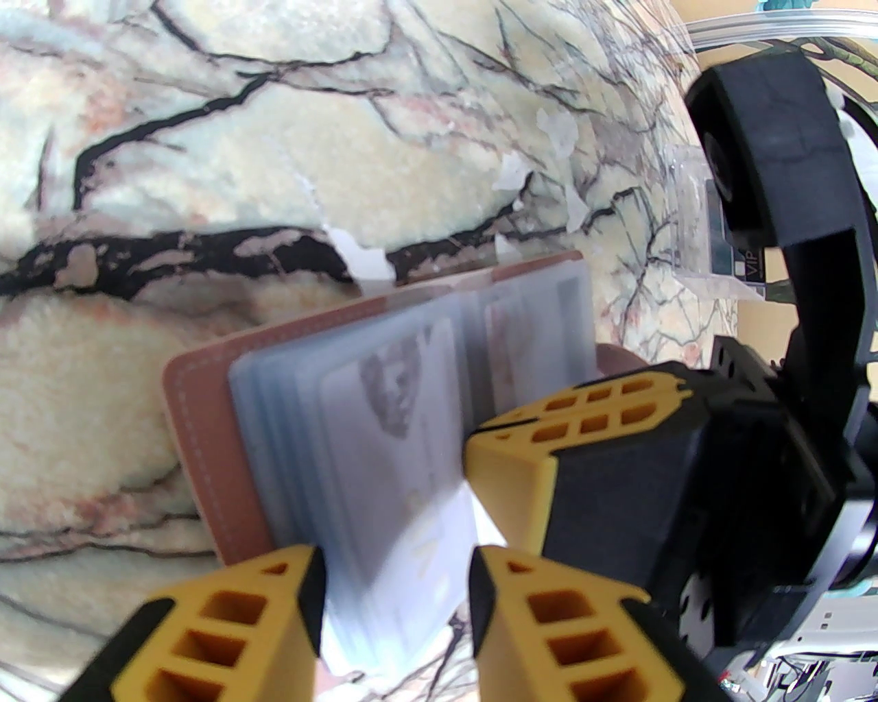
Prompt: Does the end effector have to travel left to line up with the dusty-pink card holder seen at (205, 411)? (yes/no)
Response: Yes.

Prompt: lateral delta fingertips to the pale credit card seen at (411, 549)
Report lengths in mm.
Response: 9 mm to the right.

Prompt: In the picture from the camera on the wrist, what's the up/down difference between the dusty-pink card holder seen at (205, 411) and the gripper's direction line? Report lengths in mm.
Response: 31 mm up.

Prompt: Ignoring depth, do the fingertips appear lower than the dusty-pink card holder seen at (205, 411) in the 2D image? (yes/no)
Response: Yes.

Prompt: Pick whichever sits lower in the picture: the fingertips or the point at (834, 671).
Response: The point at (834, 671).

